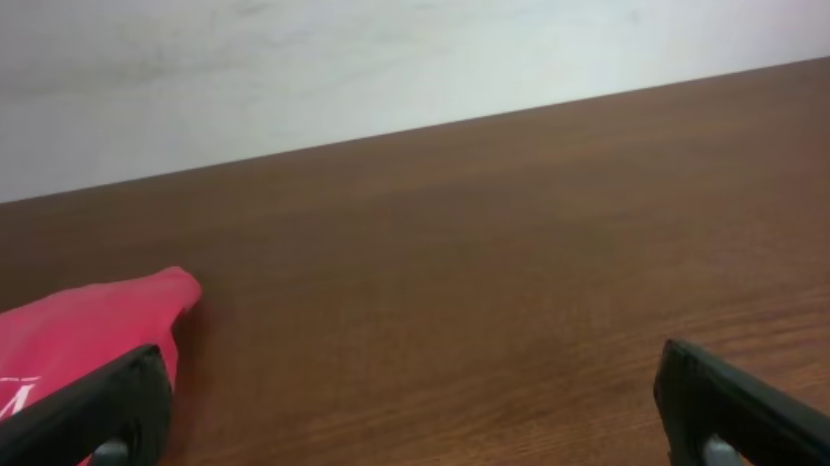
sideways alignment to the fabric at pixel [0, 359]	left 10 in
the fabric distance along gripper axis	6 in
